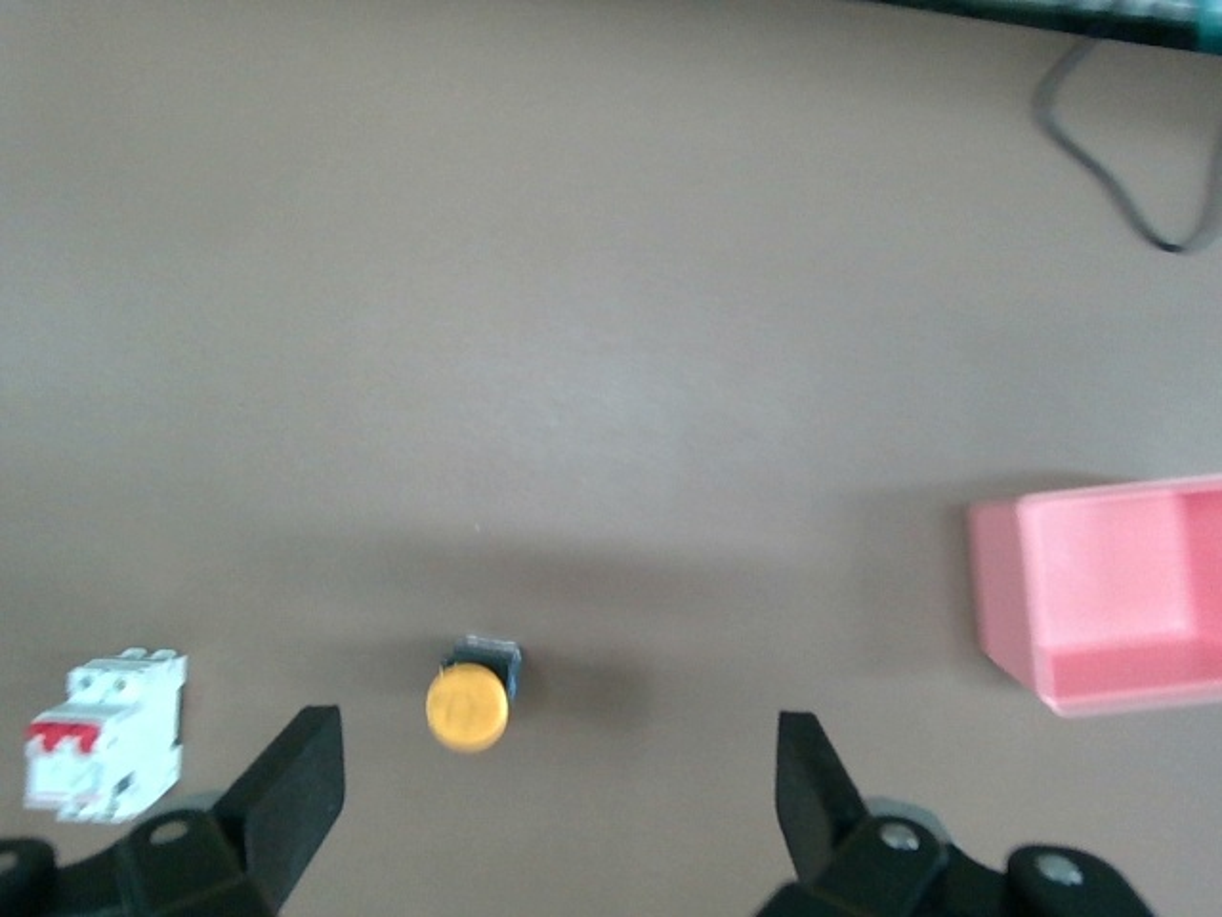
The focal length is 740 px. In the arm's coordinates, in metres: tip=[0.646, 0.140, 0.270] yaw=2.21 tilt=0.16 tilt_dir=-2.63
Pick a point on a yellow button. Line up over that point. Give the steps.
Yellow button: at (468, 702)
Where the gripper would land: (584, 583)
Offset right in the picture: about -0.052 m
Offset up in the picture: about -0.041 m
Picture right, in the arm's axes = (cos(yaw), sin(yaw)) = (cos(2.21), sin(2.21)) = (-0.597, 0.803)
Picture up, in the arm's axes = (-sin(yaw), cos(yaw)) = (-0.803, -0.597)
Move = offset right * picture right + offset up * picture up = -0.052 * (-0.597, 0.803) + (-0.041) * (-0.803, -0.597) = (0.064, -0.017) m
Goal = tip + move = (0.646, 0.140) + (0.064, -0.017) = (0.710, 0.123) m
Distance to move = sqrt(0.064^2 + (-0.017)^2) = 0.066 m
Already lined up (within 0.02 m)? 0.066 >= 0.02, so no
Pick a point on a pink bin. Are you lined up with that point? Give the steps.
Pink bin: at (1096, 577)
Where the gripper would land: (584, 583)
Offset right in the picture: about 0.312 m
Offset up in the picture: about -0.003 m
Picture right, in the arm's axes = (cos(yaw), sin(yaw)) = (cos(2.21), sin(2.21)) = (-0.597, 0.803)
Picture up, in the arm's axes = (-sin(yaw), cos(yaw)) = (-0.803, -0.597)
Move = offset right * picture right + offset up * picture up = 0.312 * (-0.597, 0.803) + (-0.003) * (-0.803, -0.597) = (-0.184, 0.252) m
Goal = tip + move = (0.646, 0.140) + (-0.184, 0.252) = (0.462, 0.392) m
Distance to move = sqrt((-0.184)^2 + 0.252^2) = 0.312 m
Lined up (within 0.02 m)? 0.312 >= 0.02, so no
